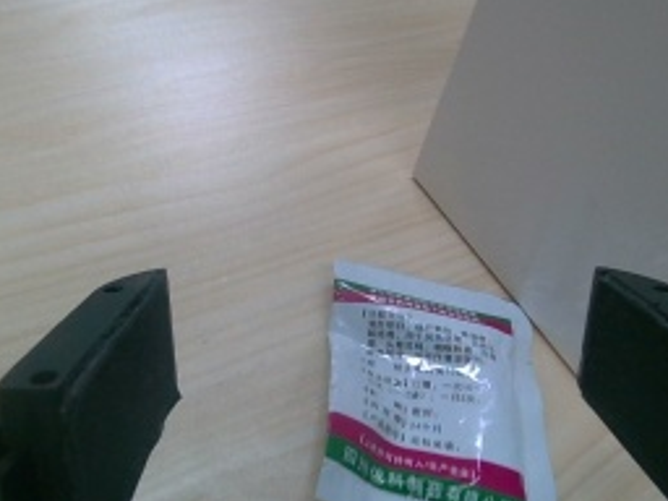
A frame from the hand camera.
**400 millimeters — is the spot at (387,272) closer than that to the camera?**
yes

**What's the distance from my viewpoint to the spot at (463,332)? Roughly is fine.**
171 millimeters

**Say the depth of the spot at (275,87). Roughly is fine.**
249 millimeters

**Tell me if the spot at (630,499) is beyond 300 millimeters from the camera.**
no

